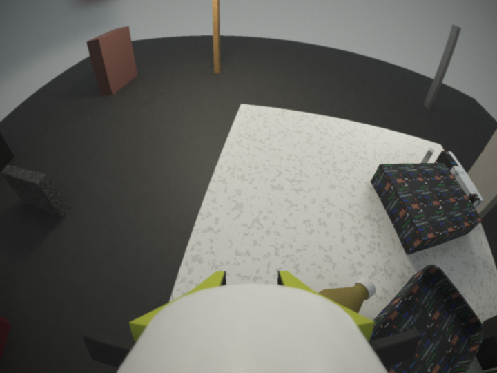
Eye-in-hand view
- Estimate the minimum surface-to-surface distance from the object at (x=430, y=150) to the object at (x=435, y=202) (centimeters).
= 3
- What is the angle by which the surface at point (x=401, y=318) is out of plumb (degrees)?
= 90
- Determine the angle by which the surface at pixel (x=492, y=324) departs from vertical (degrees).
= 0
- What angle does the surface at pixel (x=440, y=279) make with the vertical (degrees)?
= 0
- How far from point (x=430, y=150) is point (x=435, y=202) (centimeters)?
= 19
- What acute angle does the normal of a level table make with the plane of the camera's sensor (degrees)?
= 48
